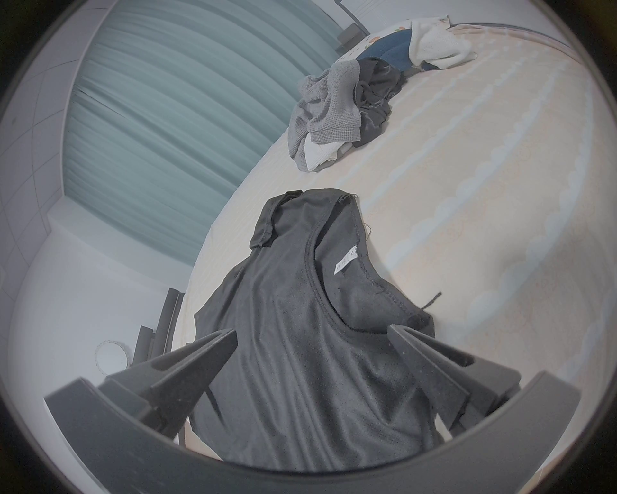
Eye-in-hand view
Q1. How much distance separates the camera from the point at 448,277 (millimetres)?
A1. 97

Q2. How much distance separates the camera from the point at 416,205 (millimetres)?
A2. 139

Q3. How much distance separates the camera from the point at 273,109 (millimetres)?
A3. 1114

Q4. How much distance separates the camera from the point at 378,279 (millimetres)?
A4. 131

